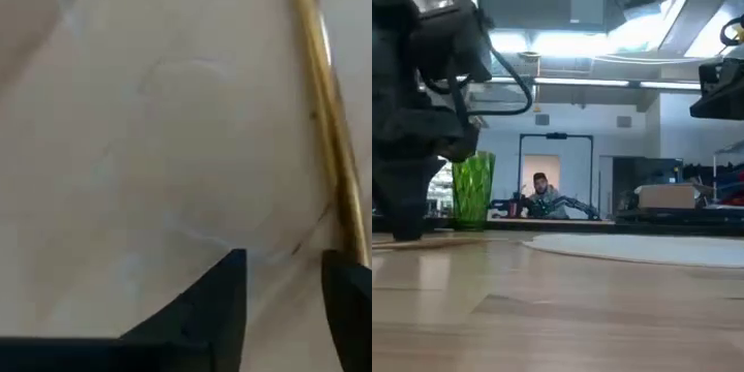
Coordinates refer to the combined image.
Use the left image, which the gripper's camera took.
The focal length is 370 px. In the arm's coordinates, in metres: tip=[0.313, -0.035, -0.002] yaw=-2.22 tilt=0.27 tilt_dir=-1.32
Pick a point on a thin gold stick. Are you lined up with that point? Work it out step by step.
Thin gold stick: pixel (329, 106)
Where the gripper would land: (273, 266)
Offset right in the image ~ 0.015 m
Offset up in the image ~ 0.046 m
Image right, in the arm's axes = (cos(yaw), sin(yaw)) = (cos(-2.22), sin(-2.22)) = (-0.605, -0.797)
Image up, in the arm's axes = (-sin(yaw), cos(yaw)) = (0.797, -0.605)
Move = offset right * image right + offset up * image up = 0.015 * (-0.605, -0.797) + 0.046 * (0.797, -0.605) = (0.028, -0.040) m
Target = tip + move = (0.313, -0.035) + (0.028, -0.040) = (0.341, -0.075) m
Distance to move = sqrt(0.028**2 + (-0.040)**2) = 0.049 m
Lined up (within 0.02 m)? 0.049 >= 0.02, so no
